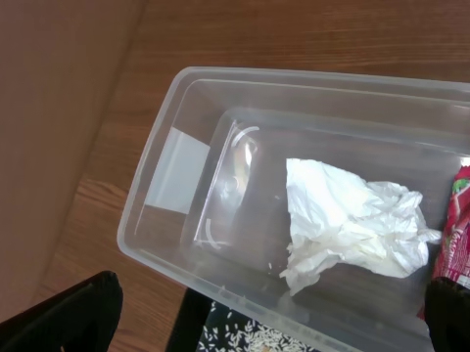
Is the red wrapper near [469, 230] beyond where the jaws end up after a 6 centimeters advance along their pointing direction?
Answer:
yep
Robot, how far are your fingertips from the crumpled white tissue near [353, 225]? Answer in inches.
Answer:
around 7.5 inches
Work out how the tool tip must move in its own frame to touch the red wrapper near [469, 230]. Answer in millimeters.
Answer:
right by 154 millimeters, down by 75 millimeters, forward by 135 millimeters
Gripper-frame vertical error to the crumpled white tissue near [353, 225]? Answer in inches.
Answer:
down by 3.3 inches
